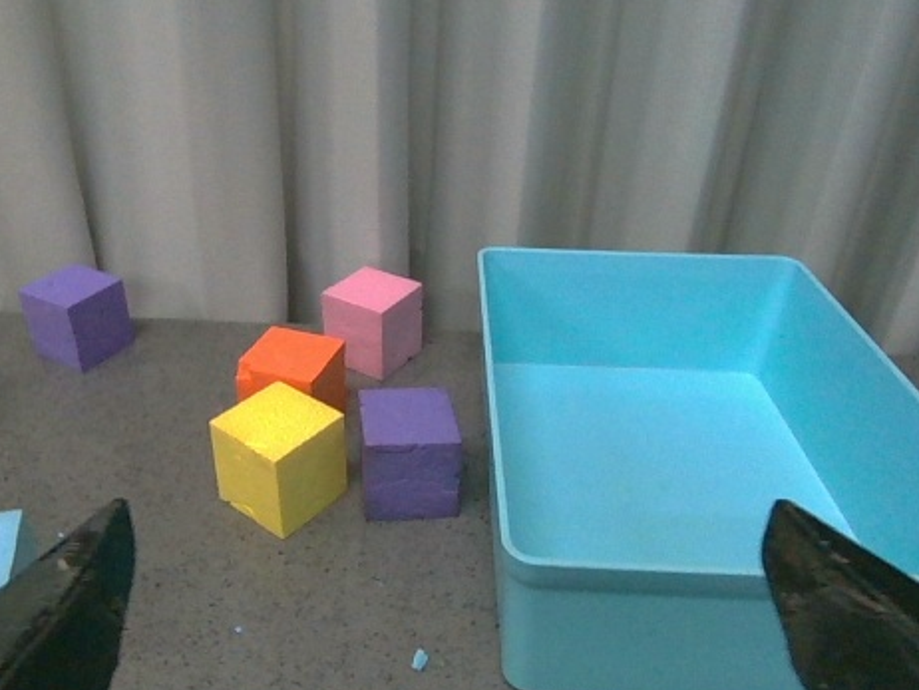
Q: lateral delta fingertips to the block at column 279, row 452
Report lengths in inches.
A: 2.3 inches left
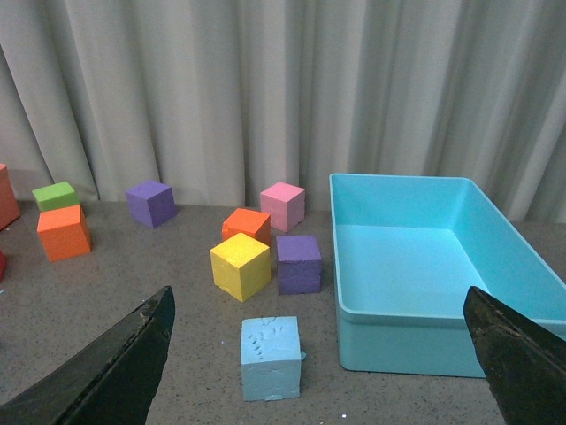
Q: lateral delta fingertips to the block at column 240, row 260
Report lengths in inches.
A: 2.6 inches left
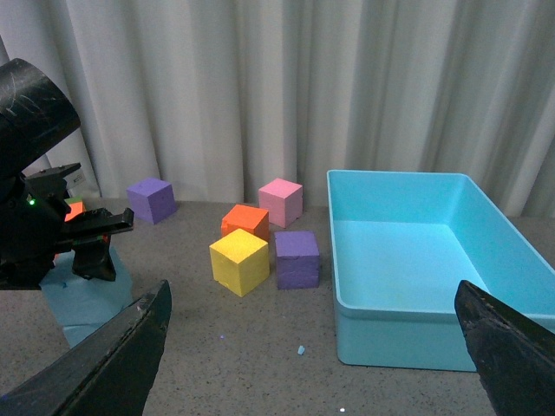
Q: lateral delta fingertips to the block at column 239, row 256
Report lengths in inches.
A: 2.4 inches left
